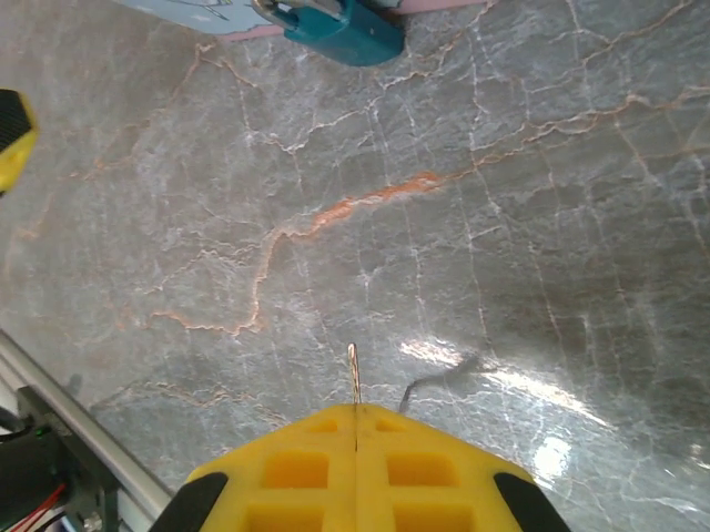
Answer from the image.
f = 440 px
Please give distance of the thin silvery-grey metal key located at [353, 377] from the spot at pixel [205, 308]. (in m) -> Around 0.093 m
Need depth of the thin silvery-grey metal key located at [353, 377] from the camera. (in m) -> Around 0.153 m
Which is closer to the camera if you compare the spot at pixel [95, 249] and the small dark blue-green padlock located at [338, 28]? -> The small dark blue-green padlock located at [338, 28]
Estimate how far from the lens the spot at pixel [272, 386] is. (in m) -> Around 0.184 m
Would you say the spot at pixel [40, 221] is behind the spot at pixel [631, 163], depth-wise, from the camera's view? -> Yes
